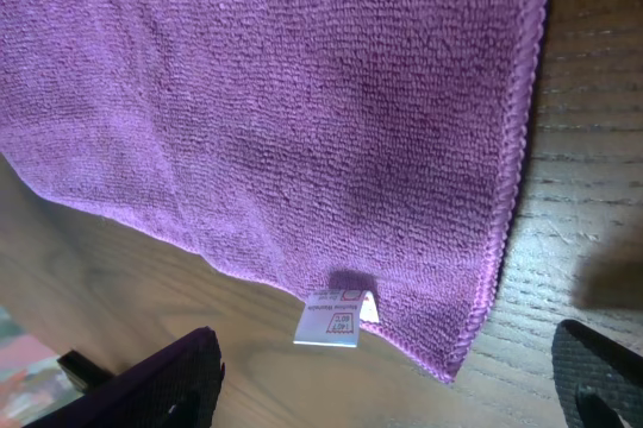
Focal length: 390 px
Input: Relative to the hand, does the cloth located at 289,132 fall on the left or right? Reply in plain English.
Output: To grasp the cloth located at 289,132, the jaws have to slide left.
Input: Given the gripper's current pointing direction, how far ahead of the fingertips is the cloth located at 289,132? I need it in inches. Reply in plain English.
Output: In the pointing direction, the distance still to close between the jaws and the cloth located at 289,132 is 2.1 in.
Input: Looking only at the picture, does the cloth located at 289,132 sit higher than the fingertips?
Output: Yes.
